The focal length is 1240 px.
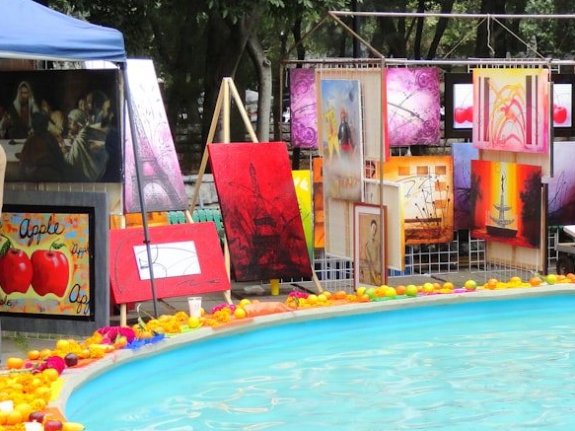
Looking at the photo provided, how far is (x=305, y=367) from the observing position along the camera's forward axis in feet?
29.0

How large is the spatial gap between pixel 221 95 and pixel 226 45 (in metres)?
9.17

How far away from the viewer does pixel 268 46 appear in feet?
112

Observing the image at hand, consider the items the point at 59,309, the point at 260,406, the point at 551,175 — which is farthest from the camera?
the point at 551,175

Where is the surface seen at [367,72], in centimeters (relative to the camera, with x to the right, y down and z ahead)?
(72, -128, 1109)

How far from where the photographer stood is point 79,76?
9.76 metres

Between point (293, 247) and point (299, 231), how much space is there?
6.1 inches

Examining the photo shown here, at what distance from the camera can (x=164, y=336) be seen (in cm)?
827

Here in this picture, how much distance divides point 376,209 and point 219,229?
7.41ft

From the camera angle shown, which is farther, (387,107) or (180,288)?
(387,107)

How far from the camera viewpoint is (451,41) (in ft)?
120

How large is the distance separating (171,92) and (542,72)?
1368 centimetres

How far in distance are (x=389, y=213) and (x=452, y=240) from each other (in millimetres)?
2058

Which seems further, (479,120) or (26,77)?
(479,120)

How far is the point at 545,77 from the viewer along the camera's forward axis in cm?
1113

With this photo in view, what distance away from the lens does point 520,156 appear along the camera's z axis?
11.9 meters

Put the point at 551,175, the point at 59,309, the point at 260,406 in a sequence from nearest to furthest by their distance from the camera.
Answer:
the point at 260,406 < the point at 59,309 < the point at 551,175

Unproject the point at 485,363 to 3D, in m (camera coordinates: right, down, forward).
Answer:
(1.44, 1.08, 8.94)

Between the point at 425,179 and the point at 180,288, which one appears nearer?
the point at 180,288

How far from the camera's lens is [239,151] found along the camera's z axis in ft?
35.9

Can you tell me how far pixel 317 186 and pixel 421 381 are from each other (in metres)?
4.51

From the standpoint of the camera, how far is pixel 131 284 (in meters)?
9.71

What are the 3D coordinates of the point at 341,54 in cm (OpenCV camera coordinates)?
(120, -355, 2730)
